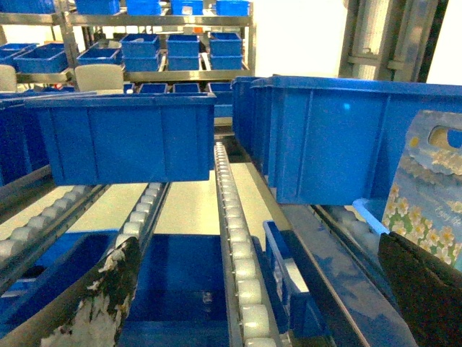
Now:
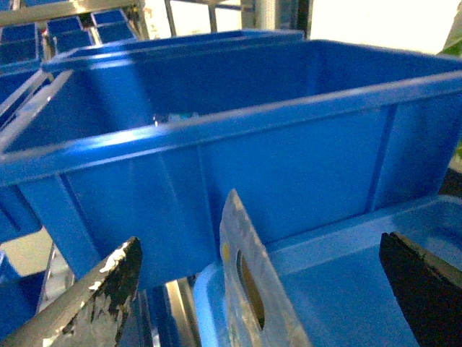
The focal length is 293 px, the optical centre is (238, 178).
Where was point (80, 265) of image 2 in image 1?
[288, 162]
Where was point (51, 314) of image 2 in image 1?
on the gripper
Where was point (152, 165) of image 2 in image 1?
[355, 102]
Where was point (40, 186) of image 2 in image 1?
[297, 97]
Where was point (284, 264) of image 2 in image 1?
hidden
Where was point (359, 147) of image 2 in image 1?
out of view
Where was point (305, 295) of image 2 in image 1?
hidden
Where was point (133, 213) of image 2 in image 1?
[331, 133]
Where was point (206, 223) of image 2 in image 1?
[370, 156]
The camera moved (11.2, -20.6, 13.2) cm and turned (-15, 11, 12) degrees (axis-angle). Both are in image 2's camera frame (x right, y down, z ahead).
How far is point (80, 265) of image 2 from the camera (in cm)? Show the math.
In image 1: (288, 162)
Lens distortion: small
With the camera's turn undone = (288, 162) rotated by (15, -11, -12) degrees = (220, 78)
Shift in y = 78 - 265 = -187 px
Pixels from centre = 78 - 178 = -100 px
Depth = (focal length · move down - pixels from centre · move ahead) / shift = (293 · (-20.6) - (-100) · 13.2) / (-187) = (-6035.8 - (-1320)) / (-187) = -4715.8 / (-187) = 25.2 cm
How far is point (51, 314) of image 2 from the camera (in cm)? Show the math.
In image 1: it moves with the camera, so can't triangulate
Depth by eye ≈ 6.5 cm
